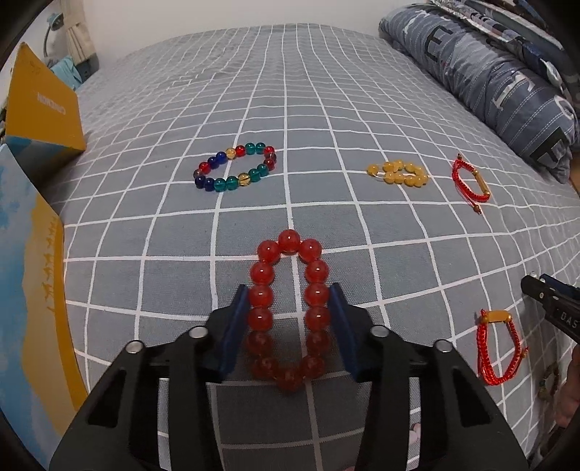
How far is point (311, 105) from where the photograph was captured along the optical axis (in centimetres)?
26.6

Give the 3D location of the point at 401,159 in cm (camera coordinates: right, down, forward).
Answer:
(11.6, -8.1, 19.8)

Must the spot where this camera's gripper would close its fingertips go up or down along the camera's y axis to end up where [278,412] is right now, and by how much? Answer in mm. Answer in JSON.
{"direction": "down", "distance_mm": 53}

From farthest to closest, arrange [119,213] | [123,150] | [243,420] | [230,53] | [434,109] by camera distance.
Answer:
1. [230,53]
2. [434,109]
3. [123,150]
4. [119,213]
5. [243,420]

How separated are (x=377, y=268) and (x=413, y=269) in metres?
0.028

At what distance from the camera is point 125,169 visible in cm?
18.4

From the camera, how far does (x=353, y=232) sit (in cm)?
14.5

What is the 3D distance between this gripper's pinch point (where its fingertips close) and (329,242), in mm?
43

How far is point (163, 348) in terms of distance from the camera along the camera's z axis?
0.224 feet

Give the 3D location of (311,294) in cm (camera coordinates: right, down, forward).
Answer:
(1.3, 3.1, 11.8)

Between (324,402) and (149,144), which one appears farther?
(149,144)

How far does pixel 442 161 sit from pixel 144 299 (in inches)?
12.37

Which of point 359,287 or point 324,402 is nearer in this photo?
point 324,402

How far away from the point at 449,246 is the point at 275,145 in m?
0.178

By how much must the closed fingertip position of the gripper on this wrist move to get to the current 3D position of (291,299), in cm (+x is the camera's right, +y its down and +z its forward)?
(0.2, -0.1, -1.0)

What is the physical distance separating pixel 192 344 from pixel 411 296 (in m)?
0.124

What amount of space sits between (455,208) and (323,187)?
0.423ft

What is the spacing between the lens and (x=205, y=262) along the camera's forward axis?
0.423 ft

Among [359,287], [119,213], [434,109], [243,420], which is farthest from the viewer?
[434,109]

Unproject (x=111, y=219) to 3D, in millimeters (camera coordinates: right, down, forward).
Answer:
(-151, -16, 146)

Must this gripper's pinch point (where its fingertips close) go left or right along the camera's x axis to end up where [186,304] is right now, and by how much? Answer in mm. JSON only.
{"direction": "left", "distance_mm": 58}

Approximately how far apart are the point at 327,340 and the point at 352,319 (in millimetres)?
32

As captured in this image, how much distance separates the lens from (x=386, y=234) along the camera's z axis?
14.5 cm

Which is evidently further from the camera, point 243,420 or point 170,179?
point 170,179

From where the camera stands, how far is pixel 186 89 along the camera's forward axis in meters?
0.325

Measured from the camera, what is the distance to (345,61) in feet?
1.531

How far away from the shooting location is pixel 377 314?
0.382 feet
